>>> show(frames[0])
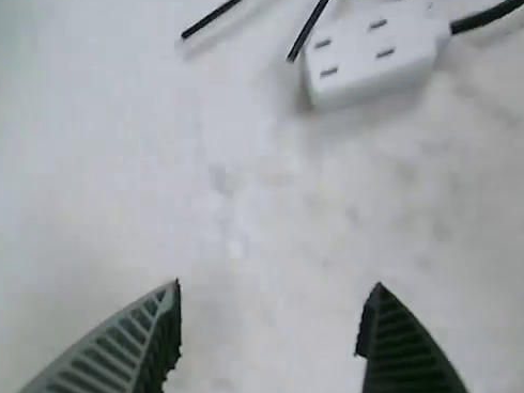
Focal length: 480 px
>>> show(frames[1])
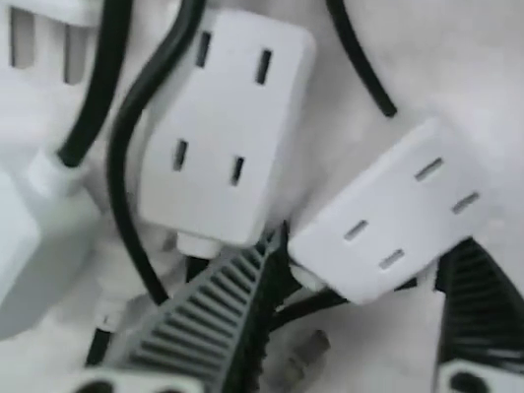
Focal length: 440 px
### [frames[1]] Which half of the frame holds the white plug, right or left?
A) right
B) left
A)

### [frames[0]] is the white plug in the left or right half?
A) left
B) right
B)

